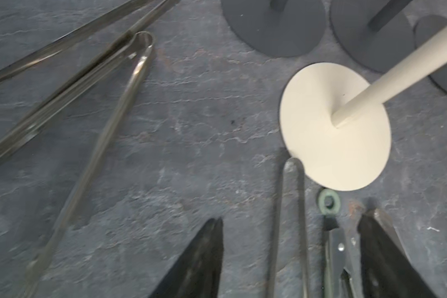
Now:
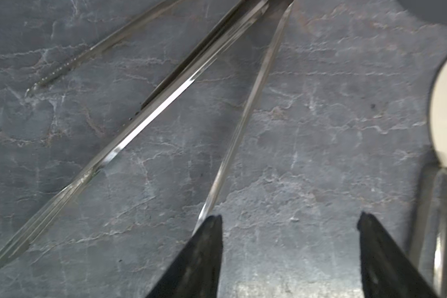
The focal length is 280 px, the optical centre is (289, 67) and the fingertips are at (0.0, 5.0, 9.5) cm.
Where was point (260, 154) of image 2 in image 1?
[127, 174]
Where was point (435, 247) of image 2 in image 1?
[298, 234]
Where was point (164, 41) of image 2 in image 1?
[34, 87]
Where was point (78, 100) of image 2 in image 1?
out of view
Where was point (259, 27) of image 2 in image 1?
[127, 69]
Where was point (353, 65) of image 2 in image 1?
[213, 92]
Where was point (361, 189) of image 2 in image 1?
[226, 193]
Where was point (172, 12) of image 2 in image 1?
[45, 64]
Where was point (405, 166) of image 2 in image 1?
[264, 167]
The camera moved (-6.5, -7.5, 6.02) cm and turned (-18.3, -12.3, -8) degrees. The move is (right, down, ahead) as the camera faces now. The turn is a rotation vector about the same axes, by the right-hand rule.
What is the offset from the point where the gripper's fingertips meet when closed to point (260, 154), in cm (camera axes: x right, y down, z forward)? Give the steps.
Match in image 1: (127, 174)
Lens distortion: small
Corrected for the turn = (127, 174) rotated by (18.3, 12.3, 8) degrees = (200, 59)
Parallax in y = 59 - 154 = -95 px
Pixels from centre = 59 - 67 = -8 px
Depth = (focal length · move down - pixels from centre · move ahead) / parallax = (280 · (-7.5) - (-8) · 6.02) / (-95) = (-2100 - (-48.16)) / (-95) = -2051.84 / (-95) = 21.6 cm
Right of the camera ≈ -2.2 cm
Down from the camera ≈ 6.3 cm
Offset = (right, down, depth) - fingertips = (-2.2, 6.3, 21.6) - (0.0, 5.0, 9.5) = (-2.2, 1.3, 12.1) cm
Between the fingers? no
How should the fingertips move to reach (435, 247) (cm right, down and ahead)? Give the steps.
Match in image 1: (298, 234)
Lens distortion: small
Corrected for the turn = (298, 234) rotated by (18.3, 12.3, 8) degrees = (339, 135)
Parallax in y = 135 - 247 = -112 px
Pixels from centre = 135 - 67 = 68 px
Depth = (focal length · move down - pixels from centre · move ahead) / parallax = (280 · (-7.5) - 68 · 6.02) / (-112) = (-2100 - 409.36) / (-112) = -2509.36 / (-112) = 22.4 cm
Right of the camera ≈ 11.8 cm
Down from the camera ≈ 13.5 cm
Offset = (right, down, depth) - fingertips = (11.8, 13.5, 22.4) - (0.0, 5.0, 9.5) = (11.8, 8.5, 12.9) cm
Between the fingers? no
